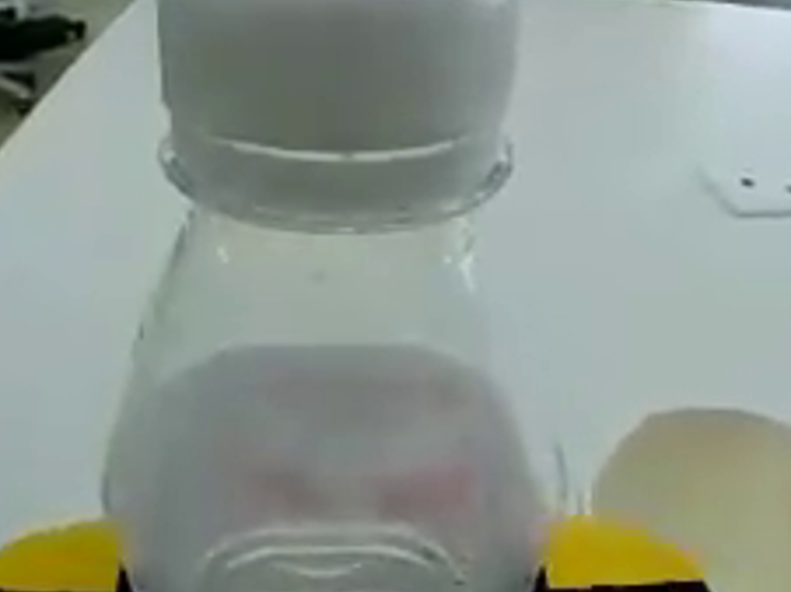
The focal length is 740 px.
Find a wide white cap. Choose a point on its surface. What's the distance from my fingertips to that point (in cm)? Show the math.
Where the fingertips would meet: at (319, 484), depth ≈ 12.4 cm
Wide white cap: at (337, 64), depth ≈ 5.9 cm
Ahead = object depth - fingertip depth = 5.9 - 12.4 = -6.5 cm
Right of the fingertips ≈ 0.3 cm
Down from the fingertips ≈ -6.1 cm
Distance = √(ahead² + right² + down²) = √((-6.5)² + 0.3² + (-6.1)²) = 8.9 cm
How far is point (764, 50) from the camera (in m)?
0.709
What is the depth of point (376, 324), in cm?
6.9
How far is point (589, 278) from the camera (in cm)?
32.5
